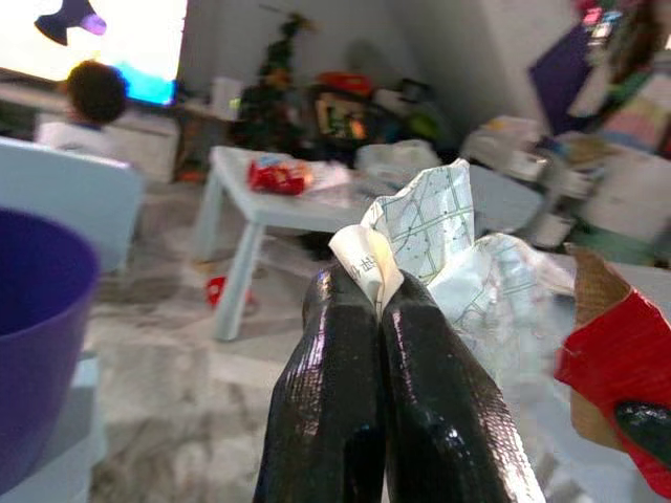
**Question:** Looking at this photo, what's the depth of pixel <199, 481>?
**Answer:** 35.3 inches

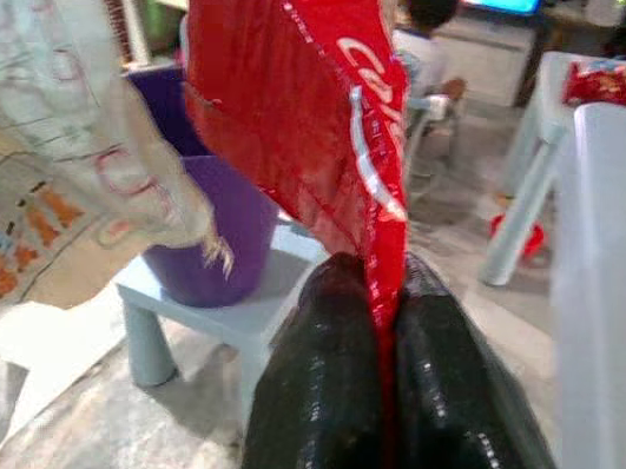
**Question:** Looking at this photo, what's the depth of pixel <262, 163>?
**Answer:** 5.3 inches

